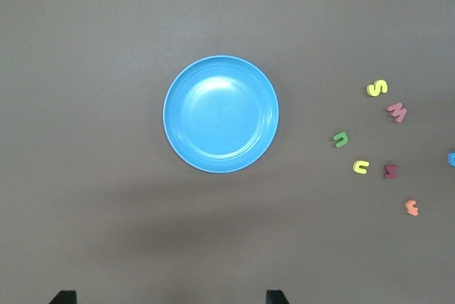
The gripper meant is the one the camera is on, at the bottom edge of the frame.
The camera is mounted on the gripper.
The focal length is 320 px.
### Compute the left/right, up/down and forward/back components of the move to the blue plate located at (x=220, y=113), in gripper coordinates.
right 5.8 centimetres, up 13.5 centimetres and forward 41.2 centimetres

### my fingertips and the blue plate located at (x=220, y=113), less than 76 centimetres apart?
yes

